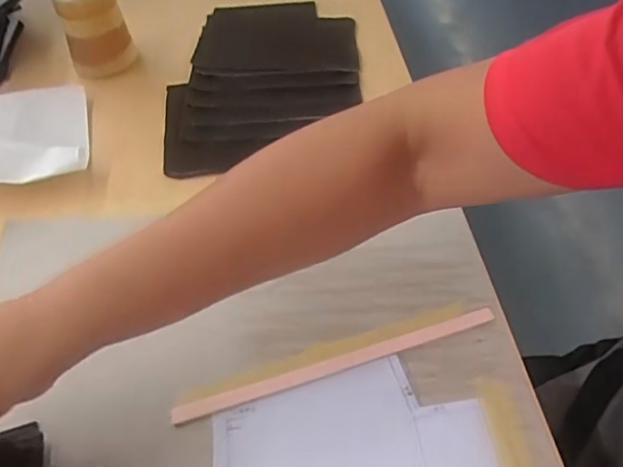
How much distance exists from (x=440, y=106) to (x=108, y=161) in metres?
0.336

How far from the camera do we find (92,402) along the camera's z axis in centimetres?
37.1

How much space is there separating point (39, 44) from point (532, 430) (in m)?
0.665

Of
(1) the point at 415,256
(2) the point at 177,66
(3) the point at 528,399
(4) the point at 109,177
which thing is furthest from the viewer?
(2) the point at 177,66

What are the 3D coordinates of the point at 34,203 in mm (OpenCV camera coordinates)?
(-223, -25, 466)

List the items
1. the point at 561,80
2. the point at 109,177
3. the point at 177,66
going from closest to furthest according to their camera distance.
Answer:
the point at 561,80 → the point at 109,177 → the point at 177,66

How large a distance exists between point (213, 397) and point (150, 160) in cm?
23.8

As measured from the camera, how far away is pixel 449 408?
1.167 ft

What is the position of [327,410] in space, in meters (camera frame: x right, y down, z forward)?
(0.011, 0.109, 0.359)

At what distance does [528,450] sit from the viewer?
0.338m

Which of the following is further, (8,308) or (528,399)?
(528,399)

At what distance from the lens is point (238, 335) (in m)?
0.397

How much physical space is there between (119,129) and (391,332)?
0.339 m

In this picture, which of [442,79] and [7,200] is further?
[7,200]

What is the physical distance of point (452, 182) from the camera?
0.330 m

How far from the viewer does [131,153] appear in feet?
1.737

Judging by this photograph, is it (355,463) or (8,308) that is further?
(355,463)

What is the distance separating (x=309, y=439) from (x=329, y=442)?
0.012m

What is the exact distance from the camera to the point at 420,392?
36.2cm

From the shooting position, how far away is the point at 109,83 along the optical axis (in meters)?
0.584

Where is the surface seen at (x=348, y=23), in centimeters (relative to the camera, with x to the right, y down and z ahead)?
(4.4, -24.9, 64.3)

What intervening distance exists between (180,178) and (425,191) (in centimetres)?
24.3

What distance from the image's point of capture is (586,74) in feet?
0.824
